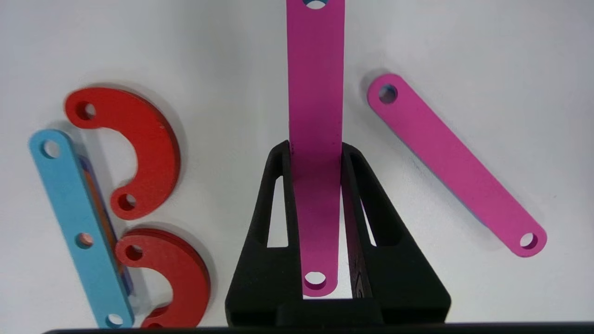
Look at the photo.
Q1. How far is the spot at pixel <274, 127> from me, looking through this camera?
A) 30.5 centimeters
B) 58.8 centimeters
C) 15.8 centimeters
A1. C) 15.8 centimeters

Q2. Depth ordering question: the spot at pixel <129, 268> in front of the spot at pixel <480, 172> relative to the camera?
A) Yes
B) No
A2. B) No

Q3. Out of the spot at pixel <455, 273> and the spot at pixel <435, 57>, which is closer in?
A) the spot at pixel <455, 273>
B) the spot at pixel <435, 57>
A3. B) the spot at pixel <435, 57>

